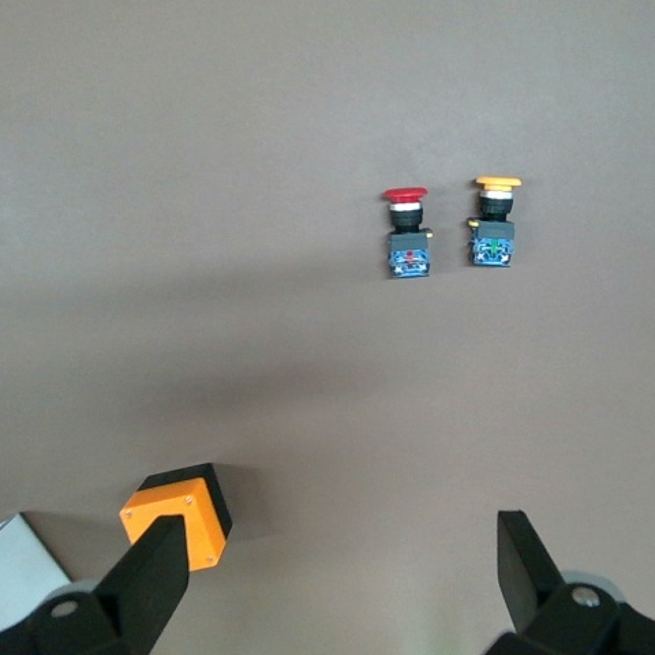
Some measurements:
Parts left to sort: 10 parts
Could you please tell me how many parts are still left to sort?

10 parts

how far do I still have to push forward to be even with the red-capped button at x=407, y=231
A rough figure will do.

32 cm along the approach axis.

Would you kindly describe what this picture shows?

Two push-button switches, one with a red cap and one with a yellow cap, lie on a plain grey surface, with an orange and black box and part of a pale object near the black gripper fingers.

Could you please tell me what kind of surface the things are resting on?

A plain grey surface

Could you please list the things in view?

Red-capped button, yellow-capped button, orange and black box, pale object, black gripper fingers

